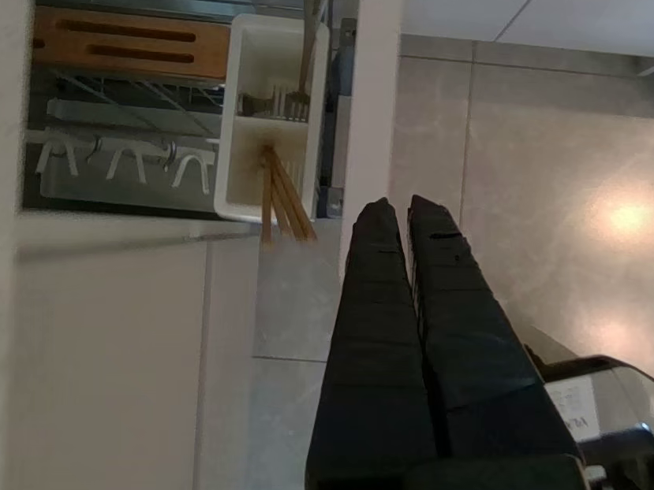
From where the picture was taken, point <454, 90> is about 94 cm away.
The distance from the camera to point <574, 164> is 94 cm.
Point <44, 411> is at a depth of 27 cm.
